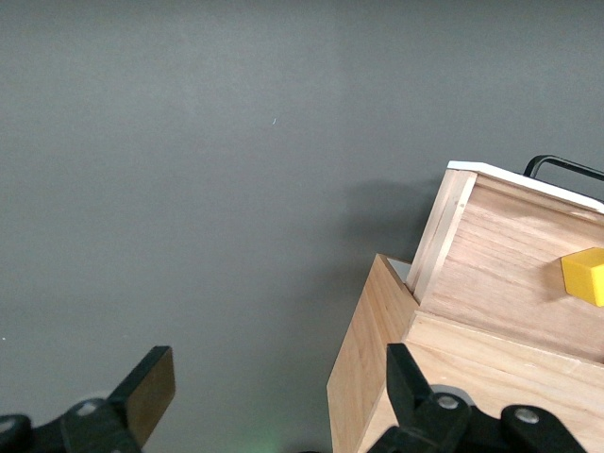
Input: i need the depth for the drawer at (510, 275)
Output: roughly 17.9 inches
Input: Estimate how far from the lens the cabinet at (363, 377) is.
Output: roughly 18.6 inches
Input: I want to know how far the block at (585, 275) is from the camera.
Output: roughly 16.2 inches
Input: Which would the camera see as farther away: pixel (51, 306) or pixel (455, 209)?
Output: pixel (51, 306)
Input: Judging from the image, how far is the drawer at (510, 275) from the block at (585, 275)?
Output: roughly 3.0 inches
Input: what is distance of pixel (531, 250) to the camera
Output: roughly 17.6 inches
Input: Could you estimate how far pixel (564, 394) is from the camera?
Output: roughly 15.7 inches
